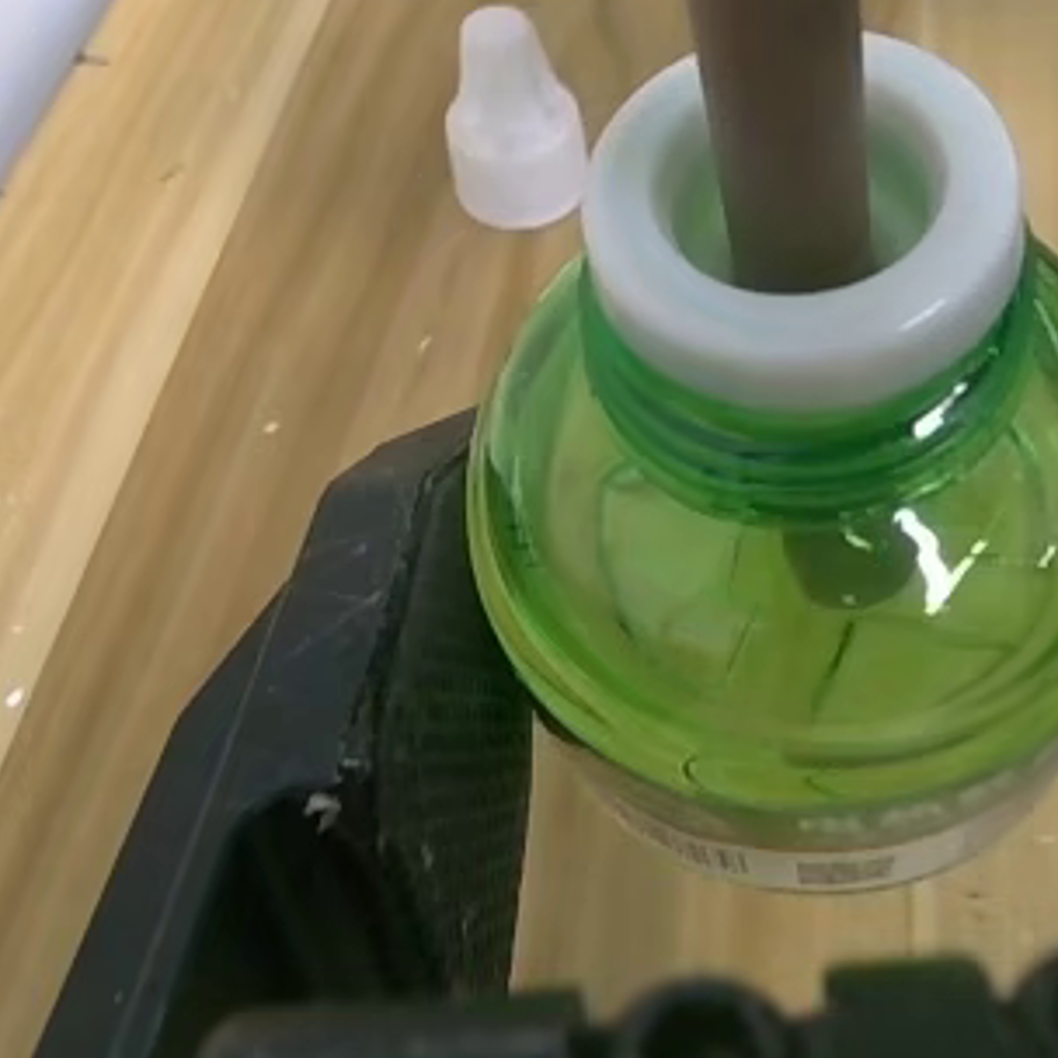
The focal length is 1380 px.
**Question:** To crop away whatever lies beyond the small white cap near x=516, y=120, on the side opposite the green bottle near x=819, y=551, which edge of the image would you trim, left or right?
**Answer:** left

**Question:** Once the picture is given a quarter turn to the left, is the small white cap near x=516, y=120 positioned lower or higher than the green bottle near x=819, y=551?
**Answer:** lower

**Question:** Would it be incorrect to say the small white cap near x=516, y=120 sits farther from the lens than the green bottle near x=819, y=551?
**Answer:** no

